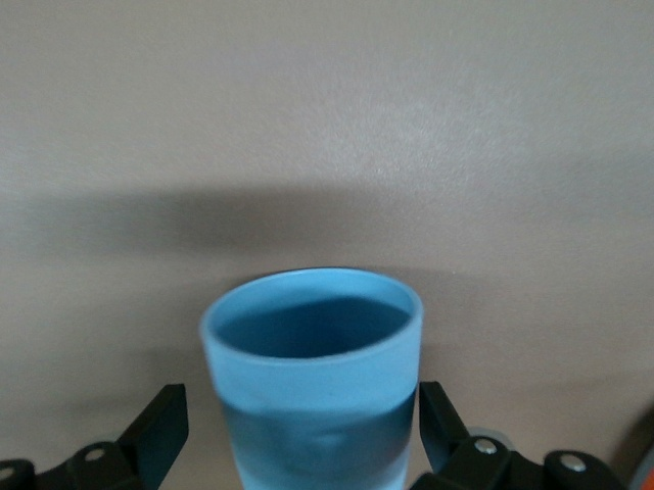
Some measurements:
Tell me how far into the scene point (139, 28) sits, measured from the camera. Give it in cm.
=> 15.4
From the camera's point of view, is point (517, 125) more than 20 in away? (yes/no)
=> No
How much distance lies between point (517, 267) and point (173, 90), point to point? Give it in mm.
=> 163
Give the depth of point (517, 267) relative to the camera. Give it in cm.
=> 17.2
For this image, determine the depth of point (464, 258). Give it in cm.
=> 17.1
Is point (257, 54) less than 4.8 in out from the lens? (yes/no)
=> No
